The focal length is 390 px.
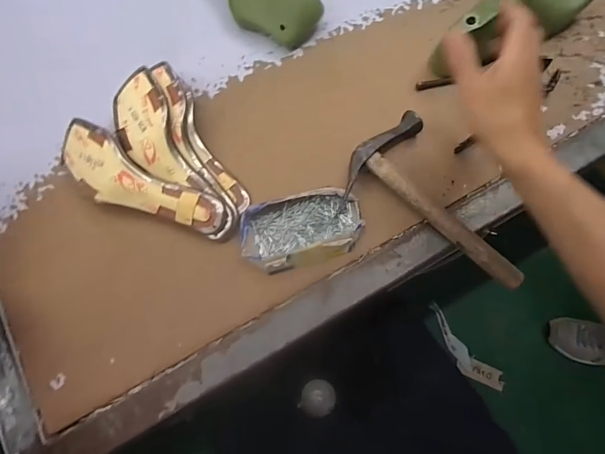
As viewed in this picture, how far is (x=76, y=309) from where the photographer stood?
0.426 m

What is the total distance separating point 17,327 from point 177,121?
11.40 inches

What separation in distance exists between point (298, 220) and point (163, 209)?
0.156 m

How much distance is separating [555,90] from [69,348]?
65.1 centimetres

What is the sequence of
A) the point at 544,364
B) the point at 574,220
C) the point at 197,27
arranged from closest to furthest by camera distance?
the point at 574,220, the point at 197,27, the point at 544,364

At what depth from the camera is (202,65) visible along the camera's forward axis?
1.715 ft

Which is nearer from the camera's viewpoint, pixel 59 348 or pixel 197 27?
pixel 59 348

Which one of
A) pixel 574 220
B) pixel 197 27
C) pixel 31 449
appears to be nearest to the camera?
pixel 574 220

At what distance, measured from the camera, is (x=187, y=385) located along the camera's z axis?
1.310 feet

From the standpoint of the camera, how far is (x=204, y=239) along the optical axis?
43.9cm

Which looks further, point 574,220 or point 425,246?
point 425,246

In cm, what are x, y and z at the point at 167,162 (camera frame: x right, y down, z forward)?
(-15.3, -7.4, 44.0)

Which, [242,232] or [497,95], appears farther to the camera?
[242,232]

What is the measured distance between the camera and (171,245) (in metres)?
0.444

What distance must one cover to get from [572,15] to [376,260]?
1.351 feet

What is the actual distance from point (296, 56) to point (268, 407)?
1.891 ft

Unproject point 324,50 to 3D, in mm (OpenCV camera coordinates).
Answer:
(31, -244, 532)

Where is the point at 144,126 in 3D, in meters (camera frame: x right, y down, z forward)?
(-0.180, -0.115, 0.440)

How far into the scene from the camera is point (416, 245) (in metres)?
0.437

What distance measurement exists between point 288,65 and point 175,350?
387 mm

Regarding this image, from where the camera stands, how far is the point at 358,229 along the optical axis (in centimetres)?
43.0

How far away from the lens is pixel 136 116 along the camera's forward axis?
0.449 m

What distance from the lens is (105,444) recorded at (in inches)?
15.19
